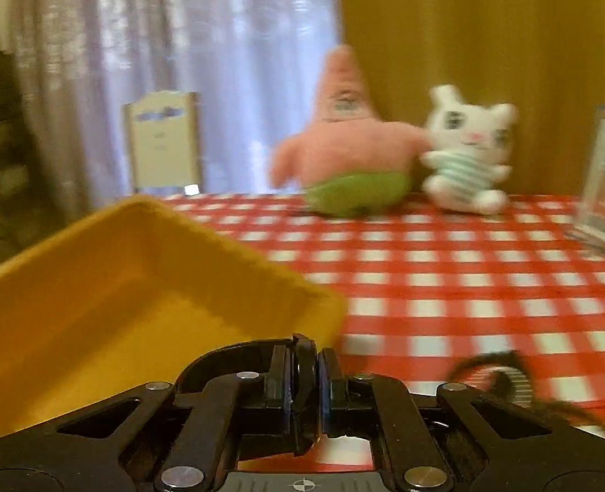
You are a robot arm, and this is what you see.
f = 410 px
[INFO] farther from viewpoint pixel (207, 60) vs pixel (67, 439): Pixel (207, 60)
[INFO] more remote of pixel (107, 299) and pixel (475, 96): Pixel (475, 96)
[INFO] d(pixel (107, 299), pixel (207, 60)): 1.41 meters
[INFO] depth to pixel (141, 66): 1.54 meters
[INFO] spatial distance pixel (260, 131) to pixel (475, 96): 1.10 meters
